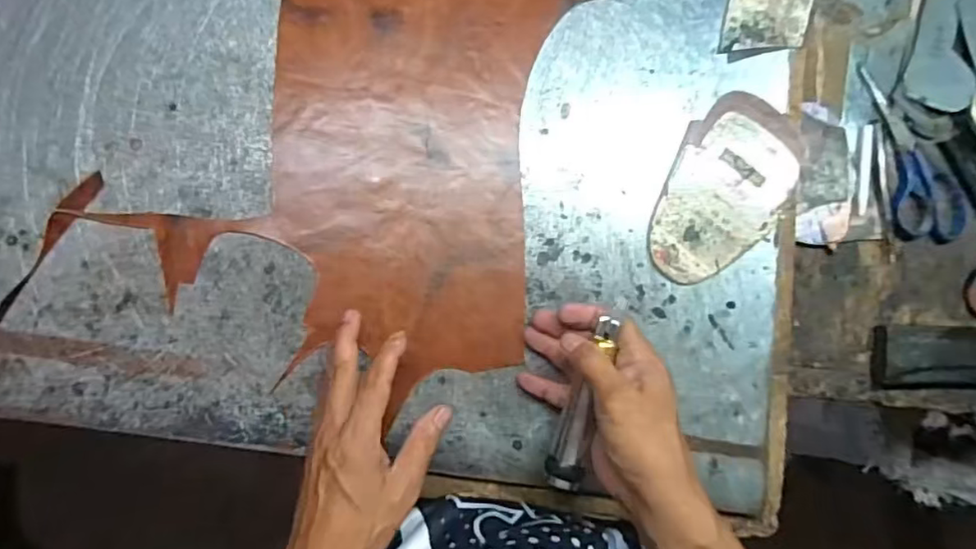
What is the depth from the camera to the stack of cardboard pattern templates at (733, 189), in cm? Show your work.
Edge pixels: (762, 99), (679, 285)
Physical span parallel to the image plane ~ 17.4 cm
Span in the image = sqrt((762 - 679)**2 + (285 - 99)**2) = 204 px
Focal length ~ 590 px
Depth = focal length * physical span / span in the image = 590 * 17.4 / 204 = 50.3 cm
